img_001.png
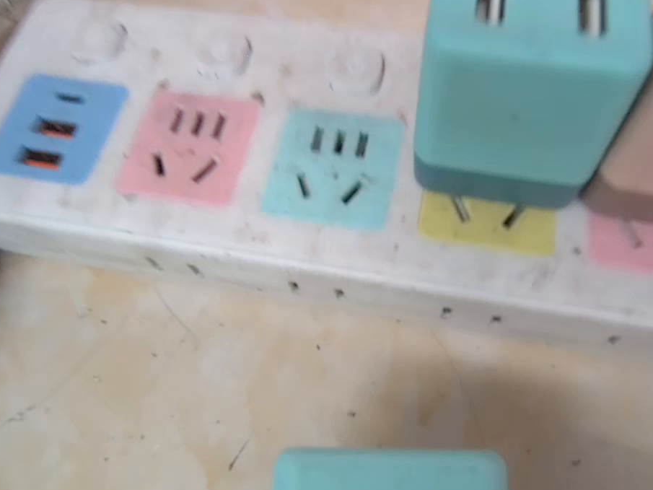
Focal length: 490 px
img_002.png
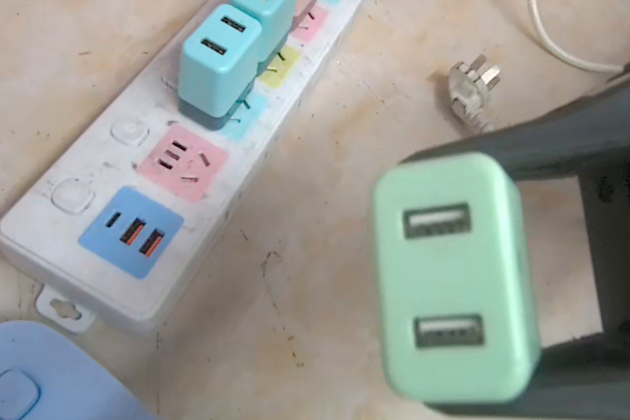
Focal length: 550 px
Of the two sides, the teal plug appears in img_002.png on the right.
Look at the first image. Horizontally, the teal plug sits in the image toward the right.
